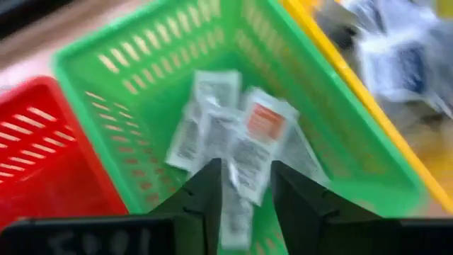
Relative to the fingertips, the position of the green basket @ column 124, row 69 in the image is higher.
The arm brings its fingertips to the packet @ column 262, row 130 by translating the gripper 1.0 cm right, 0.8 cm up and 3.1 cm forward.
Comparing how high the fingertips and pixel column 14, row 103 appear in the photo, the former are lower.
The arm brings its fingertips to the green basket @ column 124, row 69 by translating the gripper 7.2 cm left, 4.3 cm up and 4.3 cm forward.
